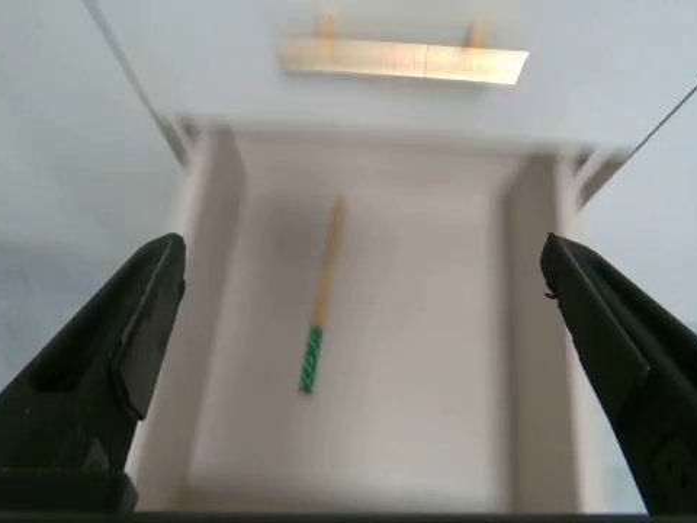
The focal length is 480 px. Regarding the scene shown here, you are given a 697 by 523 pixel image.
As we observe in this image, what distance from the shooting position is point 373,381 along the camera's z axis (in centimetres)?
53.0

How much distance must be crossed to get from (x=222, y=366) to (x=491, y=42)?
407 mm

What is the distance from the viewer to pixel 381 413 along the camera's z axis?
0.517 m

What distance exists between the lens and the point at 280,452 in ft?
1.650

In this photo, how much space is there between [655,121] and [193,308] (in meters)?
0.398

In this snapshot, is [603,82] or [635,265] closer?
[603,82]

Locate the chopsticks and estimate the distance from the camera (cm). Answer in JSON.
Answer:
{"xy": [321, 297], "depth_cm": 56.4}

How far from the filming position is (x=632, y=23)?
0.245 metres

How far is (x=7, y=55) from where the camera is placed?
30.1 centimetres

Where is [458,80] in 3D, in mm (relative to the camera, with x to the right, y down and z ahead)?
(66, -110, 290)

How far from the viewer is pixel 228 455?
50.1 cm

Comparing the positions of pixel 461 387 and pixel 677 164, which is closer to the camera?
pixel 677 164

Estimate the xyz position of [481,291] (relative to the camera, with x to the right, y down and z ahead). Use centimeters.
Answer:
(15.3, 3.5, 55.3)

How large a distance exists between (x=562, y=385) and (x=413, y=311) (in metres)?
0.184

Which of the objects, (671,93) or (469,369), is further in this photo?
(469,369)

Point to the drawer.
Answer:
(211, 291)

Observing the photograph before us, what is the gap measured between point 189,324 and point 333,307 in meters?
0.173

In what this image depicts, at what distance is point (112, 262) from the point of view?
651 millimetres

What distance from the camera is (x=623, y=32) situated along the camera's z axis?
0.823ft
